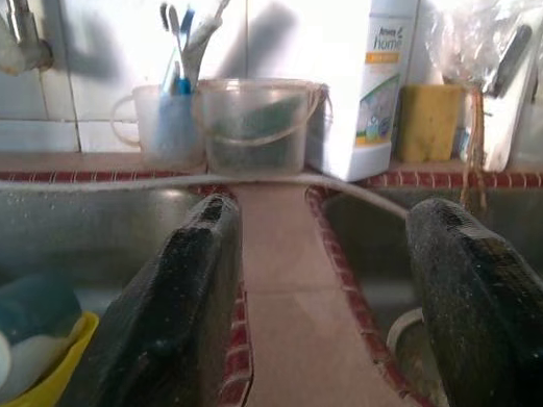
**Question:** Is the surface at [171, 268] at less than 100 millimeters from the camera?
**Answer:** Yes.

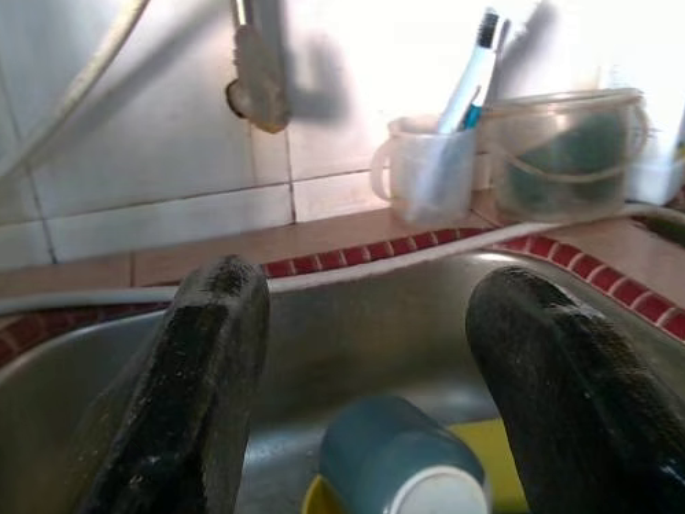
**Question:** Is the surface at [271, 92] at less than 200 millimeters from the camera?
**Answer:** No.

